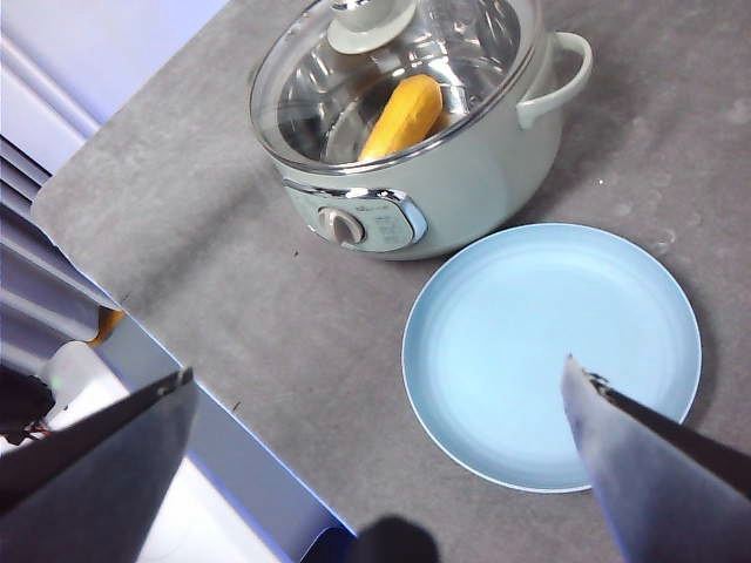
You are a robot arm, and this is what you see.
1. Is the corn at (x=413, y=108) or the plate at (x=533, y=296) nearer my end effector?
plate
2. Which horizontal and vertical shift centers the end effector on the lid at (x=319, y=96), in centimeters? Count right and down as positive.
-6.0, -5.3
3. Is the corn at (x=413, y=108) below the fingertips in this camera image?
no
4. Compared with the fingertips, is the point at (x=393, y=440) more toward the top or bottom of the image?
bottom
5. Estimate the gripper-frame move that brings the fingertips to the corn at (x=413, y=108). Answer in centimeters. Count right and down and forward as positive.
2.6, -4.5, 36.3
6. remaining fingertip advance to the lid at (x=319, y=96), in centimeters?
41.1
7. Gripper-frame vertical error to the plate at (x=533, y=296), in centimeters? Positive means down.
8.9
